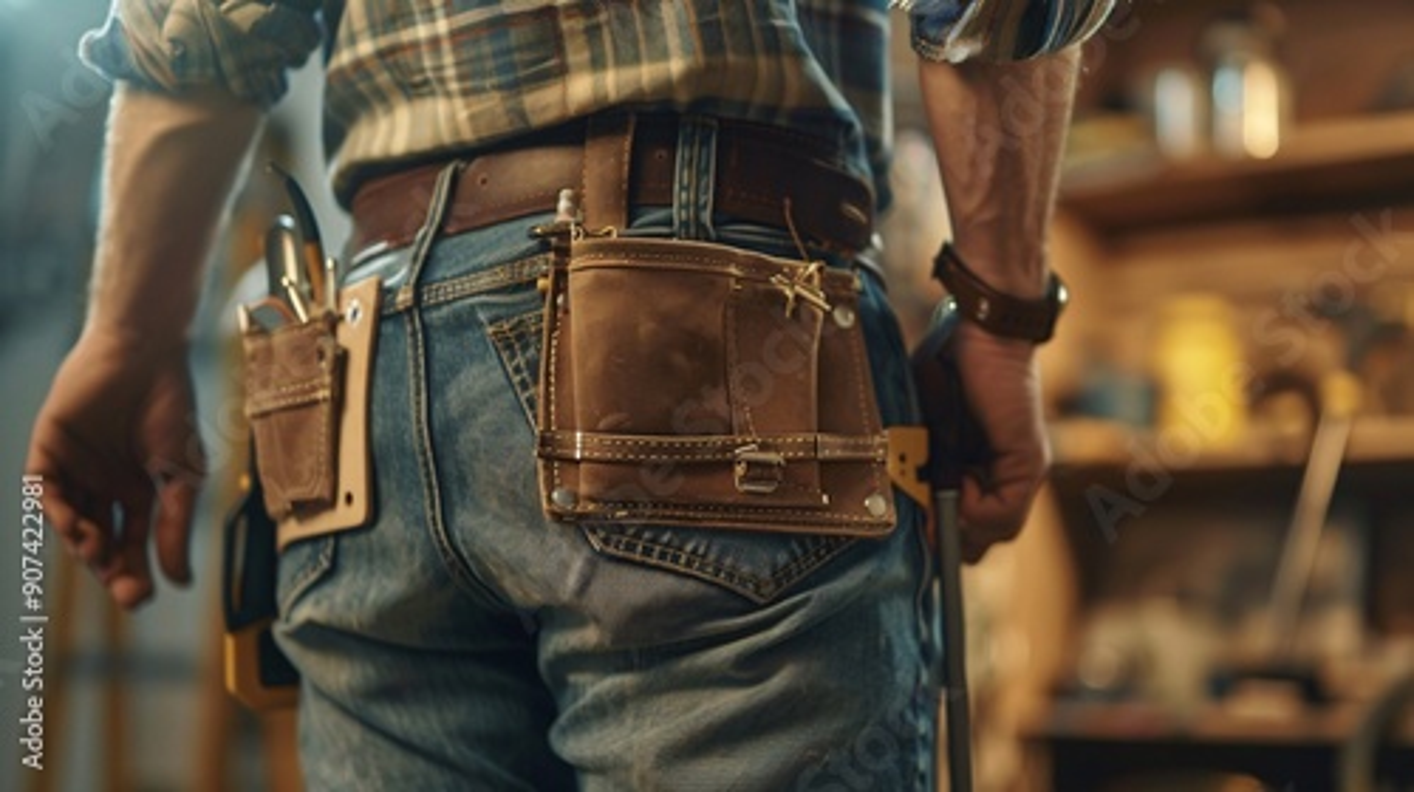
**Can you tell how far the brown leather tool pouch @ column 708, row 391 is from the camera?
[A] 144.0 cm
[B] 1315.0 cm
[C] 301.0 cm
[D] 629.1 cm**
[A]

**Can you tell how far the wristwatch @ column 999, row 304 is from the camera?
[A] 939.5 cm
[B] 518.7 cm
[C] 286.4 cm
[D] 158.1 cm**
[D]

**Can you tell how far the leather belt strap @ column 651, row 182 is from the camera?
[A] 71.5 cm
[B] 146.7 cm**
[B]

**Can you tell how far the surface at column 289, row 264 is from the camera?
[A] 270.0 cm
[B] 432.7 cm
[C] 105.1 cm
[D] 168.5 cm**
[D]

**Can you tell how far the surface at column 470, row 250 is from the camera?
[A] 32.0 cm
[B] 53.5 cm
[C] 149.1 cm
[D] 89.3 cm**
[C]

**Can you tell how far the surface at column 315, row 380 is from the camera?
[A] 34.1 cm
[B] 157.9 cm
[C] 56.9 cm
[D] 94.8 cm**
[B]

